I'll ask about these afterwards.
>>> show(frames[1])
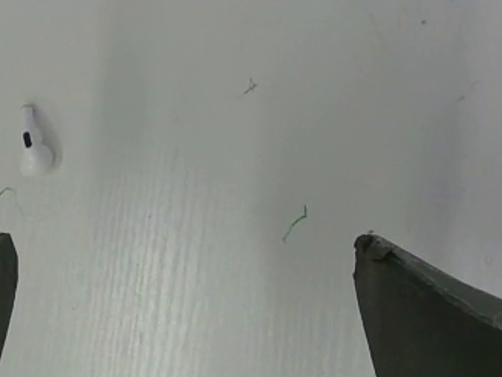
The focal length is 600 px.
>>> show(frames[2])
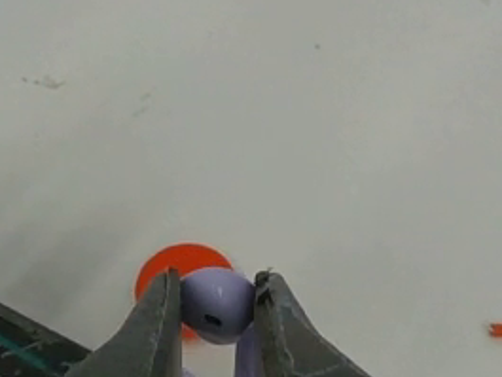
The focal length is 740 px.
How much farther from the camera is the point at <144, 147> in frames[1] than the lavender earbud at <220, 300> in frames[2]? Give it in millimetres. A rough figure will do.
125 millimeters
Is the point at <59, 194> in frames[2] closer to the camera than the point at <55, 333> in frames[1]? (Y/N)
N
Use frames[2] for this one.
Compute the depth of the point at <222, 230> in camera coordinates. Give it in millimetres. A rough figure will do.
386 millimeters
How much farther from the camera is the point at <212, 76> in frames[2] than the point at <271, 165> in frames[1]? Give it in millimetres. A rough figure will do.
213 millimeters
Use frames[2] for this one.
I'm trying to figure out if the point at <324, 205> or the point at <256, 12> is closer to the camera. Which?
The point at <324, 205>
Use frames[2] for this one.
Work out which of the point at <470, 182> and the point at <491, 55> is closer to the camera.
The point at <470, 182>
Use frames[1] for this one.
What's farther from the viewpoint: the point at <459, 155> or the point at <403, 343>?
The point at <459, 155>
